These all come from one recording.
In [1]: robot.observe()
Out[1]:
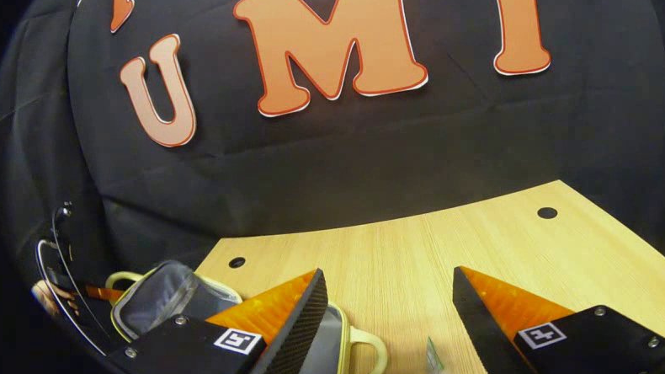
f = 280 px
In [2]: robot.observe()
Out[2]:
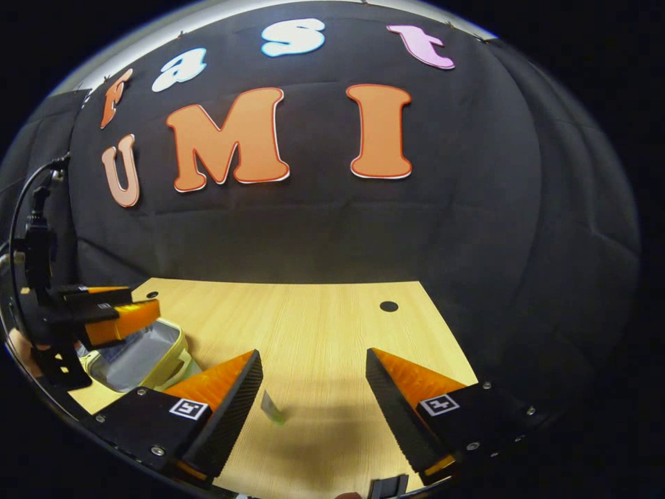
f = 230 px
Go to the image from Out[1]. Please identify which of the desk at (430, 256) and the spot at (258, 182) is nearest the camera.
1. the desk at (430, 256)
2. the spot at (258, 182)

1

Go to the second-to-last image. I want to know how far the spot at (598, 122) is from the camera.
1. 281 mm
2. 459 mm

2

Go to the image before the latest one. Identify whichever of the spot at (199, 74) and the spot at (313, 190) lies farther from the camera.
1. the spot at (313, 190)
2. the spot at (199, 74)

1

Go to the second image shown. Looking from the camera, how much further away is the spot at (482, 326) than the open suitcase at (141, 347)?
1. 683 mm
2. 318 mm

2

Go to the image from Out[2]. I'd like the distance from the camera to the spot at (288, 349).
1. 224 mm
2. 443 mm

2

